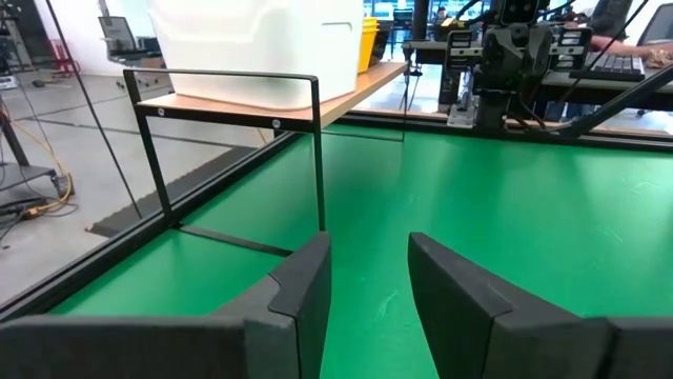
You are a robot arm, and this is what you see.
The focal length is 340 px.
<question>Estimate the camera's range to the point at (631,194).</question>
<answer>0.472 metres</answer>
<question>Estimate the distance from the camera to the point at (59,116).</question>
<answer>3.796 metres</answer>
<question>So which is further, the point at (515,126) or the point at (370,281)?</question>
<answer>the point at (515,126)</answer>
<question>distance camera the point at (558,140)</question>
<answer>0.660 metres</answer>
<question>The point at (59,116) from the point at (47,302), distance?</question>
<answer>4.648 metres</answer>
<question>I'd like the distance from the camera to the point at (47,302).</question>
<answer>0.295 metres</answer>
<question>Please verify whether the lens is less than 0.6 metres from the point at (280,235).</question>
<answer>yep</answer>
